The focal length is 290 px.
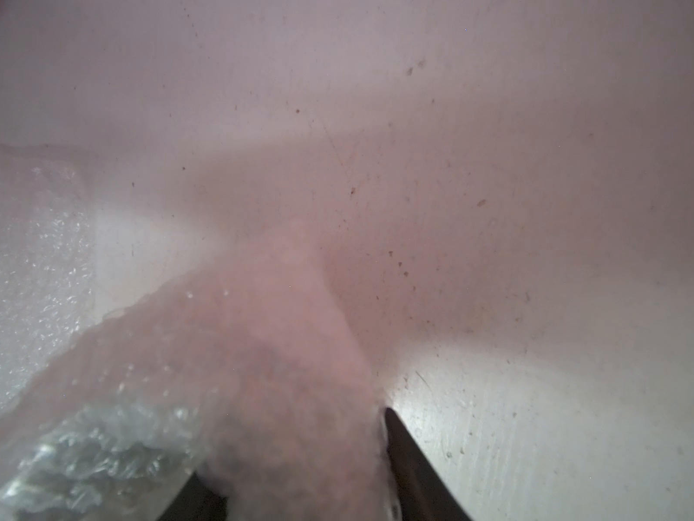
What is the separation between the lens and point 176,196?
0.512 ft

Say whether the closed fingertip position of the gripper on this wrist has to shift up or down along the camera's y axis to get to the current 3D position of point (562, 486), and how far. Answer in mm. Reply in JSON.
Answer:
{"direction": "down", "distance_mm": 45}

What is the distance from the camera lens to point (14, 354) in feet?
0.603

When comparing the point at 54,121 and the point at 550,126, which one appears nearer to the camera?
the point at 550,126

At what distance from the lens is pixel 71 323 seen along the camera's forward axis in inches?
6.86

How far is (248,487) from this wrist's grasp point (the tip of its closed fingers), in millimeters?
32

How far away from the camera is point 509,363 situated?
0.464ft

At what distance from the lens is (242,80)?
0.146 metres

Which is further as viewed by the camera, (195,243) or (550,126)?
(195,243)

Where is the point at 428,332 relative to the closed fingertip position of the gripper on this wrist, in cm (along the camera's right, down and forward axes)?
(4.7, -1.8, 5.0)

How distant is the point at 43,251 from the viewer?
17.3cm

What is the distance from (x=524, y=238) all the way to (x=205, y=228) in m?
0.157

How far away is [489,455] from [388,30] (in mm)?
191

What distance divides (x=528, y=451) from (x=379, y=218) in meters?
0.122

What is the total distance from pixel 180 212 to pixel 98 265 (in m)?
0.068

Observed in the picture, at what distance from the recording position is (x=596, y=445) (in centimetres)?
13.9

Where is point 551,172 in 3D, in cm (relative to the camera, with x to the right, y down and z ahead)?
(8.6, -3.5, 13.3)

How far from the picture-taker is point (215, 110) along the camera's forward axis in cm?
14.9

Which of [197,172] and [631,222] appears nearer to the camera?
[631,222]

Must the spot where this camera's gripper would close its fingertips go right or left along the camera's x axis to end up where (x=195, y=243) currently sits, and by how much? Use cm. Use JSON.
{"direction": "left", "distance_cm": 7.7}

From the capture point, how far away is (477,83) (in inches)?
5.26

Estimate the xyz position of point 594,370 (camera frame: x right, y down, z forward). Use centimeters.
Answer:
(10.5, 4.4, 13.7)

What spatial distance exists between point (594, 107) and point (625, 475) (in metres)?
0.146

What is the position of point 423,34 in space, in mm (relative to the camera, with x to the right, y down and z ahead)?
(34, -95, 135)

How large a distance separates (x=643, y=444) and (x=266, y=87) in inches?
8.93
